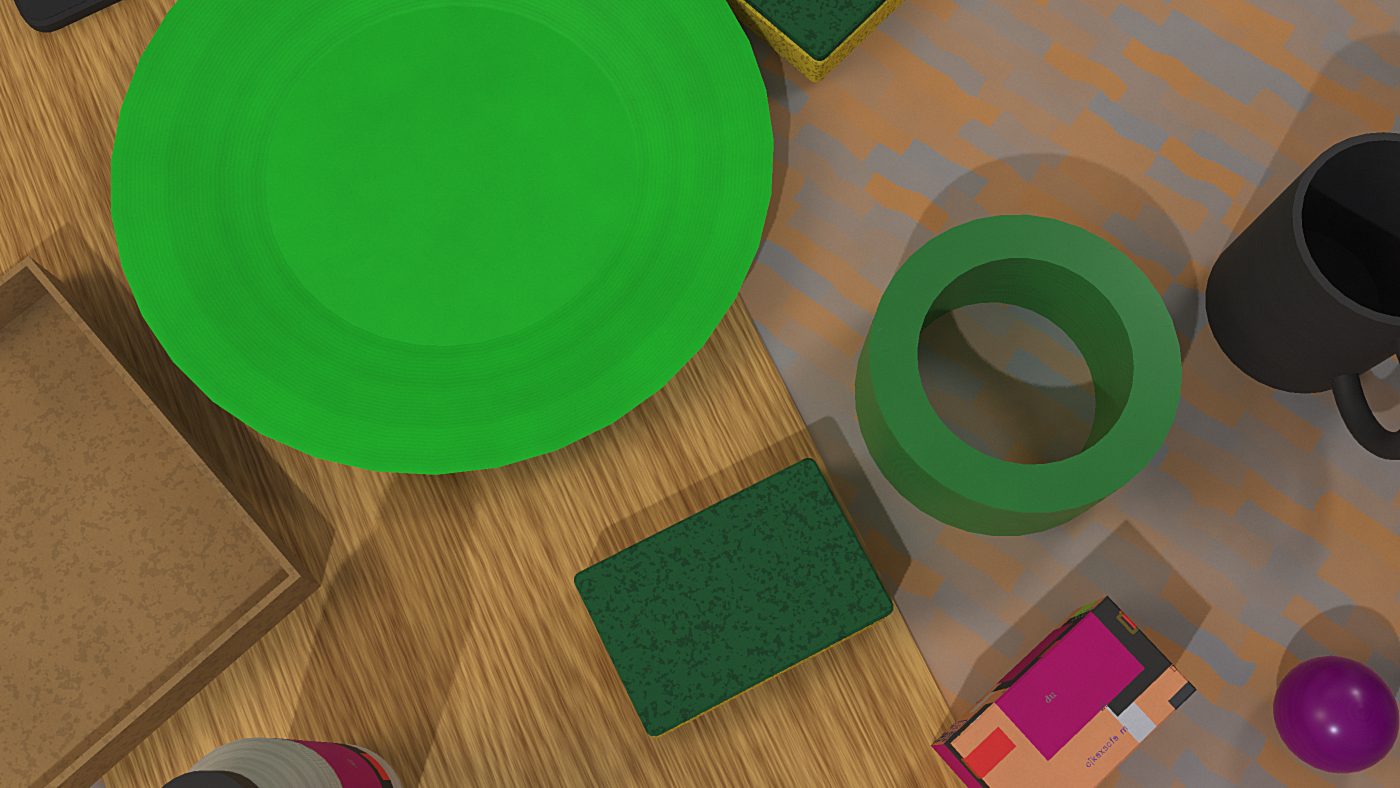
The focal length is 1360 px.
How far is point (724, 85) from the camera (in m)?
0.538
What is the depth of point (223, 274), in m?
0.523
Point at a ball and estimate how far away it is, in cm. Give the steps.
Location: (1336, 714)
Endpoints: (1318, 768), (1354, 661)
Apparent span = √((1354 − 1318)² + (768 − 661)²) = 113 px
True span ≈ 3.8 cm
Depth = focal length × true span ÷ apparent span = 1360 × 3.8 ÷ 113 = 45.7 cm
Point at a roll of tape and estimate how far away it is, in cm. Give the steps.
Location: (1060, 293)
Endpoints: (877, 464), (1148, 280)
Apparent span = √((1148 − 877)² + (464 − 280)²) = 328 px
True span ≈ 11.7 cm
Depth = focal length × true span ÷ apparent span = 1360 × 11.7 ÷ 328 = 48.5 cm
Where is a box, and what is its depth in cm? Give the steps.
Location: (1068, 707)
Endpoints: (1015, 667), (1112, 770)
Apparent span = √((1112 − 1015)² + (770 − 667)²) = 141 px
True span ≈ 4.5 cm
Depth = focal length × true span ÷ apparent span = 1360 × 4.5 ÷ 141 = 43.4 cm
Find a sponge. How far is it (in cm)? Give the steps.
Location: (732, 597)
Endpoints: (611, 658), (855, 535)
Apparent span = √((855 − 611)² + (658 − 535)²) = 273 px
True span ≈ 9.6 cm
Depth = focal length × true span ÷ apparent span = 1360 × 9.6 ÷ 273 = 47.8 cm
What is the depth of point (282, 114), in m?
0.549
